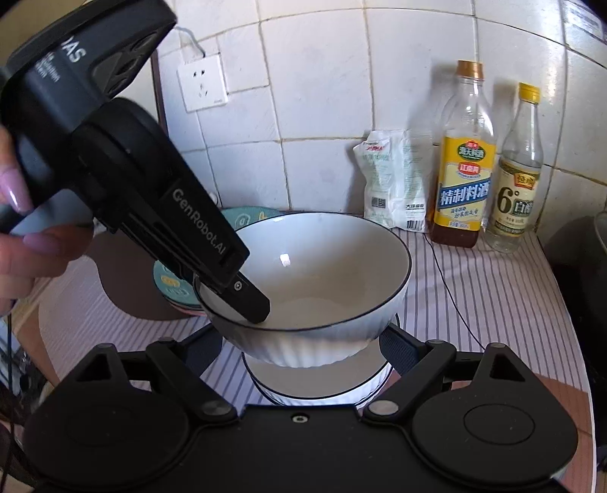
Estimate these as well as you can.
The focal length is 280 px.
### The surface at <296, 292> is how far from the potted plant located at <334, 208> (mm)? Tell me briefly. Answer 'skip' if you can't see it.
skip

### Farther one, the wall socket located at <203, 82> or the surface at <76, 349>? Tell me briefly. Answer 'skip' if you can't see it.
The farther one is the wall socket located at <203, 82>.

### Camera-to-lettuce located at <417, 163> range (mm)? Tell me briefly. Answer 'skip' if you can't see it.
skip

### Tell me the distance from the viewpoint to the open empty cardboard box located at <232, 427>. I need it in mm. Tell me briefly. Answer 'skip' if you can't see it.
skip

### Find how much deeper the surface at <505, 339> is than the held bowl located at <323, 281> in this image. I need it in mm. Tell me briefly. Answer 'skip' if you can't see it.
Around 47 mm deeper.

